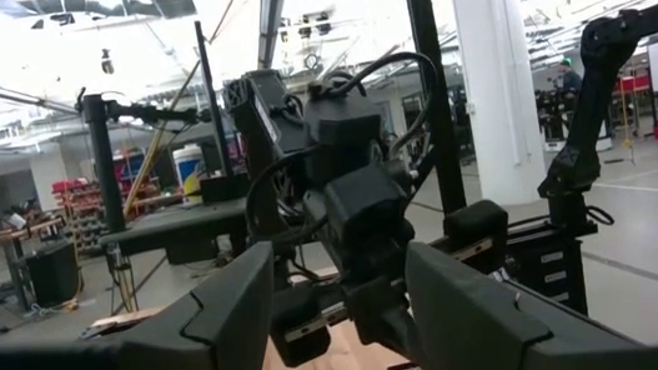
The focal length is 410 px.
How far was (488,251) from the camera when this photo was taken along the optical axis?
1.012 feet

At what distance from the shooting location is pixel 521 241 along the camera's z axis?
2.519ft

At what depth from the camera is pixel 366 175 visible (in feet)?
0.91

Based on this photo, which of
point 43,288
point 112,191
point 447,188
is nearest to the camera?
point 447,188

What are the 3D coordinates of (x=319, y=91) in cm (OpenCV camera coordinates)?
(-0.8, -7.1, 30.9)

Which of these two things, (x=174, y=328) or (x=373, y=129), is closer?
(x=174, y=328)

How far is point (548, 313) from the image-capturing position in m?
0.07

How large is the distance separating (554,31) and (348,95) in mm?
4962

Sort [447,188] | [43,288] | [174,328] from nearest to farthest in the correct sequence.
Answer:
[174,328]
[447,188]
[43,288]

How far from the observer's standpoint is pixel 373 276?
10.60 inches

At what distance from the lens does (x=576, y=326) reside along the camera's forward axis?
6.5cm

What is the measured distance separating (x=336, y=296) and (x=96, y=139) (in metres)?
0.94

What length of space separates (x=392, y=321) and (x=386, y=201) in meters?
0.08

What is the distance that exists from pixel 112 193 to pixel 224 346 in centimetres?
110.6

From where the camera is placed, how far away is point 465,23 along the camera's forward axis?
131.29 inches

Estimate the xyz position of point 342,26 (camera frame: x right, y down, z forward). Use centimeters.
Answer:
(14.1, -172.4, 444.0)

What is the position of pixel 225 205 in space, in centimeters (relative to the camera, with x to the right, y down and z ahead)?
(-31.1, 6.2, 118.9)

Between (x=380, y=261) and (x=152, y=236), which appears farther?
(x=152, y=236)

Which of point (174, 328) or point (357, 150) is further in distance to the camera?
point (357, 150)

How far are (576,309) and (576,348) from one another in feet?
2.92

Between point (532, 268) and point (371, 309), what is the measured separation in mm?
624

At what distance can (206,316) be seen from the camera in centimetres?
6.3

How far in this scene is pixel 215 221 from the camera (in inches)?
42.08
